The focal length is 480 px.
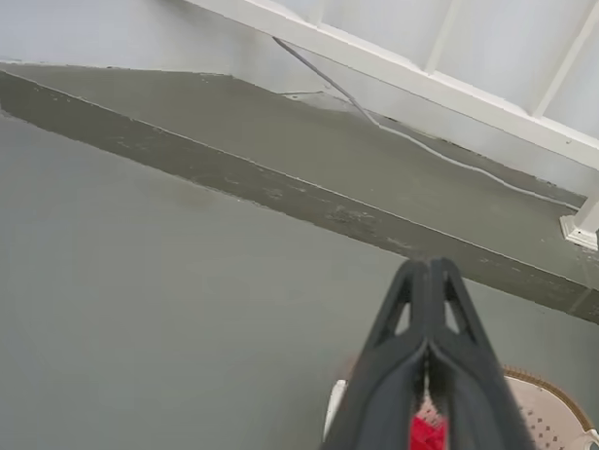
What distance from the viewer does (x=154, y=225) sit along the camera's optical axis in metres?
0.735

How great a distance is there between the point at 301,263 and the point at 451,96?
357 millimetres

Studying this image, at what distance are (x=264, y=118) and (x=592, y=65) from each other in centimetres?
65.5

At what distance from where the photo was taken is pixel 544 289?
29.78 inches

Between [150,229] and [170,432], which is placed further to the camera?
[150,229]

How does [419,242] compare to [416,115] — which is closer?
[419,242]

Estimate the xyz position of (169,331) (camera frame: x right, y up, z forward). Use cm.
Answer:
(-15.0, -12.8, 60.8)

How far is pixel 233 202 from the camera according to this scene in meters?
0.809

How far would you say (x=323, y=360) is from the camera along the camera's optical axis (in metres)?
0.612

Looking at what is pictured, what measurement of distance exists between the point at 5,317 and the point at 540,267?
2.402 ft

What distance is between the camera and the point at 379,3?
93.8 cm

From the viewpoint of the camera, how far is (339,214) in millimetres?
786

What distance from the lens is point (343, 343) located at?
25.12 inches

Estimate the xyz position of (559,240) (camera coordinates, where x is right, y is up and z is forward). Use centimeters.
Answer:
(48.4, -2.6, 82.0)

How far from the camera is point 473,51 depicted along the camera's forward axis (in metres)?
0.933

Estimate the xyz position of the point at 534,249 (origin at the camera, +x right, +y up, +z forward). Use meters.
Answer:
(0.408, -0.042, 0.775)

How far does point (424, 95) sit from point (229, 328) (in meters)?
0.467

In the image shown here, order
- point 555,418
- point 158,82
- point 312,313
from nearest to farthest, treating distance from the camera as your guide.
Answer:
point 555,418, point 312,313, point 158,82

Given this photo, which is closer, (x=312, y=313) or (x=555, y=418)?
(x=555, y=418)

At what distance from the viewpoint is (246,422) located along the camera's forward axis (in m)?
0.538

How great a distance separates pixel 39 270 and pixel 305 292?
322mm

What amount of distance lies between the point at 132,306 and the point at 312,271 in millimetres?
240

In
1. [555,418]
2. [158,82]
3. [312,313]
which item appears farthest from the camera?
[158,82]
